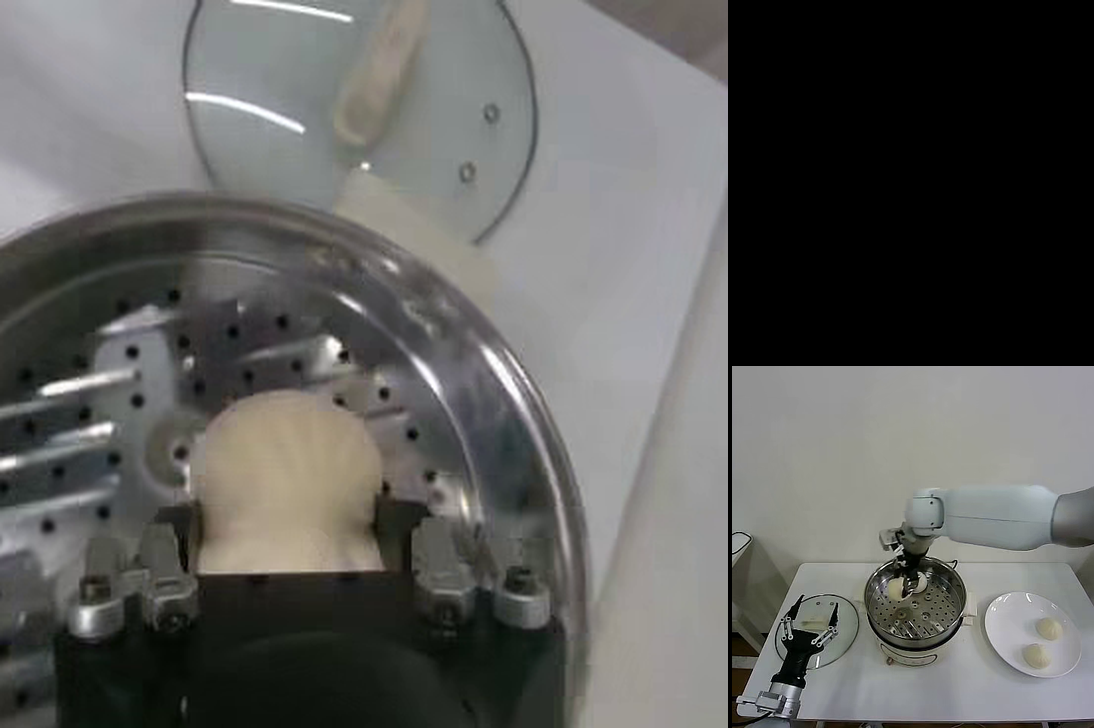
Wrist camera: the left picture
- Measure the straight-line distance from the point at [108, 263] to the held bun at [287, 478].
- Straight line: 13.3 cm.
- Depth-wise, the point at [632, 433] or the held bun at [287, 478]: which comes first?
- The held bun at [287, 478] is the nearer one.
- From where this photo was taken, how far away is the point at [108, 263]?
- Somewhere near 28.2 cm.
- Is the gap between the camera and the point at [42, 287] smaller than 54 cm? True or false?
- true
